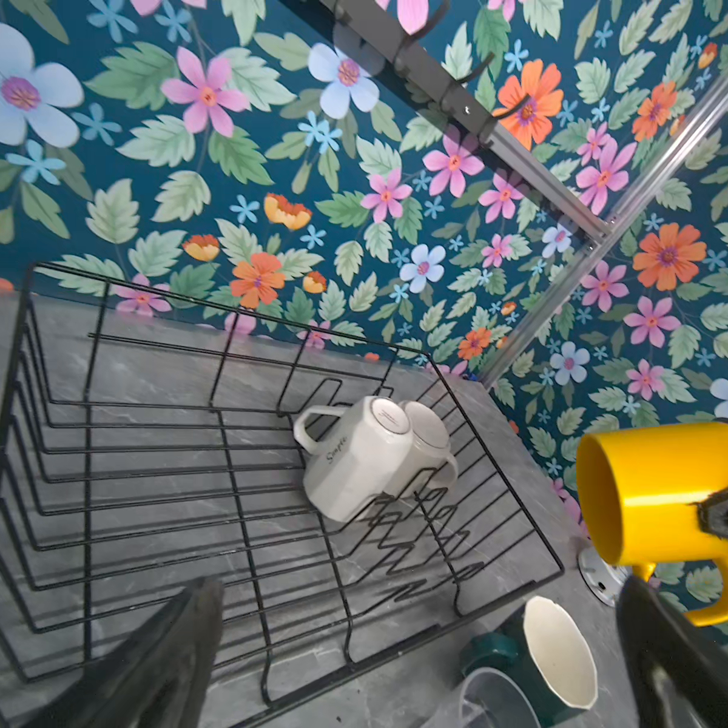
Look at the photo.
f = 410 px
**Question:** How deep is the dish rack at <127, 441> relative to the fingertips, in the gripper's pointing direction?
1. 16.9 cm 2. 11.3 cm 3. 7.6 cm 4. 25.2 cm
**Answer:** 4.

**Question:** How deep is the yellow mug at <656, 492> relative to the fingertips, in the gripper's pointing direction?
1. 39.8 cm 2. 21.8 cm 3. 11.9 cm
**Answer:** 3.

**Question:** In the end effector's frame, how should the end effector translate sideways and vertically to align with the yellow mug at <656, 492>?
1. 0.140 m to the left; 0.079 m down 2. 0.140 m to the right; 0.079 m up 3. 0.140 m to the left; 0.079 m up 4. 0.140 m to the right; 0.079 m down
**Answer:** 4.

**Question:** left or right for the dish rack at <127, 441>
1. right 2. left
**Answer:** 2.

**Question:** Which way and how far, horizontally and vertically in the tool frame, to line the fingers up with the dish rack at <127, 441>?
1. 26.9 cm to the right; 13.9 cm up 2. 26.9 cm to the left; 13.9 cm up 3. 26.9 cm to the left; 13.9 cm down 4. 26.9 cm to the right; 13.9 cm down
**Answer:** 3.

